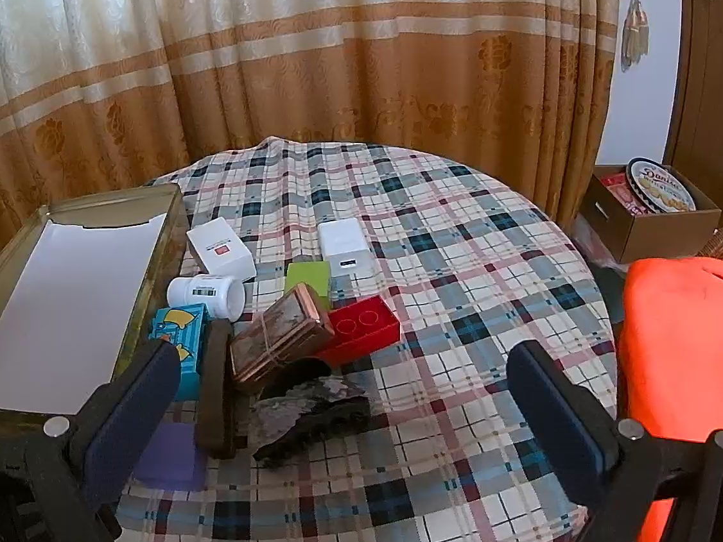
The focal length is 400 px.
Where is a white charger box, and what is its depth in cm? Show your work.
Location: (218, 251)
Endpoints: (199, 265), (242, 243)
Span in the image = √((242 − 199)² + (265 − 243)²) = 48 px
True span ≈ 4.2 cm
Depth = focal length × true span ÷ span in the image = 400 × 4.2 ÷ 48 = 35.0 cm
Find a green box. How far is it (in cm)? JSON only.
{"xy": [300, 268], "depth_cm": 29.0}
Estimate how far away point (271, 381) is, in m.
0.203
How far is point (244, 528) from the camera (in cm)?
15.4
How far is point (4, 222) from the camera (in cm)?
73.8
